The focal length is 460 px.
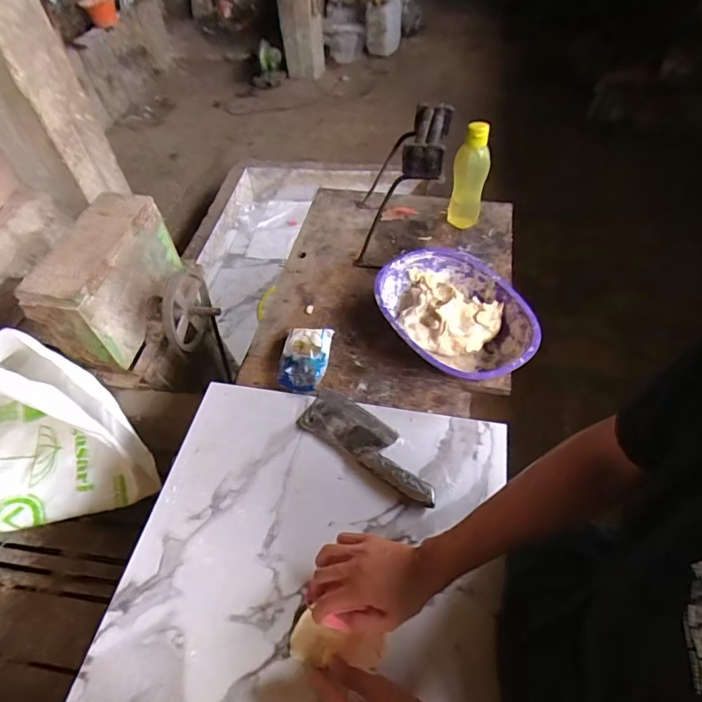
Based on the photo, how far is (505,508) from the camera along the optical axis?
484mm

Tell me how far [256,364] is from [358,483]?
0.983 feet

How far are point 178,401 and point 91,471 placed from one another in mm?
224

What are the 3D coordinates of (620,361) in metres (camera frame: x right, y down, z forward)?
(0.994, 0.038, 1.689)

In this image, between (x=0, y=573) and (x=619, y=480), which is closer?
(x=619, y=480)

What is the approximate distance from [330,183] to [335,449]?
1.97 meters

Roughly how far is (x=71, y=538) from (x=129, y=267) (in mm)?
627

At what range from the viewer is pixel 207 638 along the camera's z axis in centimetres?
56.3

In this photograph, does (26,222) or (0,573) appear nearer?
(0,573)

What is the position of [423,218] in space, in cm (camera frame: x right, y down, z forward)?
(16.7, -30.7, 105.9)

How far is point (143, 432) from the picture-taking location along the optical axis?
1041 mm

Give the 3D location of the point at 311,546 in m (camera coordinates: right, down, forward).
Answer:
(-0.054, 0.265, 0.618)

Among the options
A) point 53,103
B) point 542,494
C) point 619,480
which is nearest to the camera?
point 619,480

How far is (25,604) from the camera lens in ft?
3.13

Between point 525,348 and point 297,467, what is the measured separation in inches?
16.24

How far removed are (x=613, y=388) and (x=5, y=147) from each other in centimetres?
227.7

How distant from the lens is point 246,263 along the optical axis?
7.412 ft

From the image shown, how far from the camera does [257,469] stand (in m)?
0.69

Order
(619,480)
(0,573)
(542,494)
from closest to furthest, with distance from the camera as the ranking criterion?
(619,480) < (542,494) < (0,573)

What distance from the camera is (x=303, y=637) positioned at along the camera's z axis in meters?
0.55

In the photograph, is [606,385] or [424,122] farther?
[606,385]

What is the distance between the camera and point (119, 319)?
99.7 cm

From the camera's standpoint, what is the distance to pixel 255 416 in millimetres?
753
